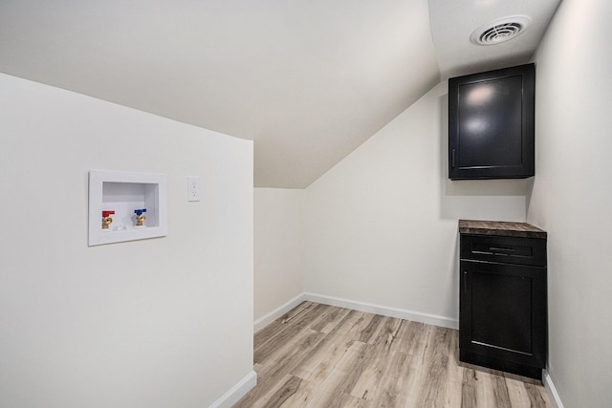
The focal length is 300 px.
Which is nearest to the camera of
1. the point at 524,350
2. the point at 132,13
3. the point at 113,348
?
the point at 132,13

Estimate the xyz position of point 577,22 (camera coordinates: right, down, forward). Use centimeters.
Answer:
(123, -83, 136)

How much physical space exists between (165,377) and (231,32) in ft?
4.82

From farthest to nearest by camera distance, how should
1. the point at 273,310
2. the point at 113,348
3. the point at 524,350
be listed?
the point at 273,310 → the point at 524,350 → the point at 113,348

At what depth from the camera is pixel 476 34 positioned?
1.82 meters

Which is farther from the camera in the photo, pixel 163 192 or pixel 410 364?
pixel 410 364

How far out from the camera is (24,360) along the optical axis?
90cm

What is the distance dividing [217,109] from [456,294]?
2.49m

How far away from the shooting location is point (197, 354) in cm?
148

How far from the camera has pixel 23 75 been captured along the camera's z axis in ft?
2.88

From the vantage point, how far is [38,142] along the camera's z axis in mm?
917

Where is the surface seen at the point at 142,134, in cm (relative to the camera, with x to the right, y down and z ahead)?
(-66, -28, 121)

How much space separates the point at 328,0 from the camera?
1231mm

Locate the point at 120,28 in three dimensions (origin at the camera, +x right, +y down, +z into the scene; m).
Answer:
(-0.56, -0.53, 0.91)

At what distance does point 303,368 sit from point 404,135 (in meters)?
2.16

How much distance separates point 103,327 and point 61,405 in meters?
0.25

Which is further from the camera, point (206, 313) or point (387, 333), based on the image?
point (387, 333)

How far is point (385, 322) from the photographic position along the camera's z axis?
2803 millimetres

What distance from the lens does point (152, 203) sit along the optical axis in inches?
50.9

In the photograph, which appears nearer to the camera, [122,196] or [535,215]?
[122,196]

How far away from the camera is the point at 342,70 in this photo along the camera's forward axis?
1.73 meters

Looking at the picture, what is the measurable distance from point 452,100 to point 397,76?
1.72 feet

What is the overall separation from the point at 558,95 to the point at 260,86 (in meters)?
1.60
